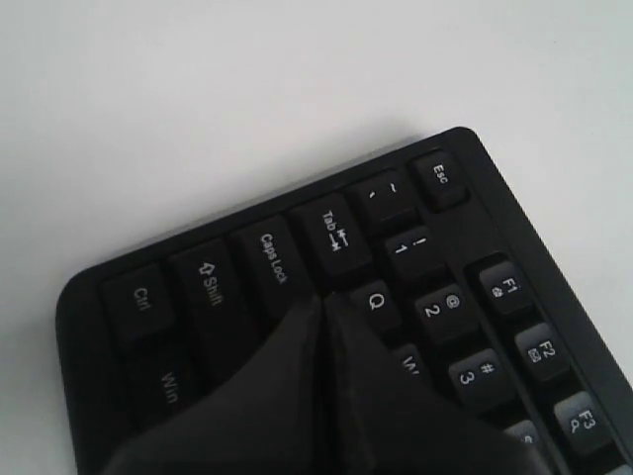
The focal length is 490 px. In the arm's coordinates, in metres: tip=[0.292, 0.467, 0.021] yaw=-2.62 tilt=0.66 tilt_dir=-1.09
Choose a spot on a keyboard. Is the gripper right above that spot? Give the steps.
Keyboard: pixel (418, 232)
Where the gripper would land: (315, 358)
Offset right in the picture ~ 0.029 m
Offset up in the picture ~ 0.035 m
Picture right, in the arm's axes = (cos(yaw), sin(yaw)) = (cos(-2.62), sin(-2.62)) = (-0.867, -0.498)
Picture up, in the arm's axes = (-sin(yaw), cos(yaw)) = (0.498, -0.867)
Move = offset right * picture right + offset up * picture up = 0.029 * (-0.867, -0.498) + 0.035 * (0.498, -0.867) = (-0.008, -0.045) m
Goal = tip + move = (0.292, 0.467) + (-0.008, -0.045) = (0.284, 0.422) m
Length of the move = sqrt((-0.008)**2 + (-0.045)**2) = 0.046 m
Lined up (within 0.02 m)? 0.046 >= 0.02, so no
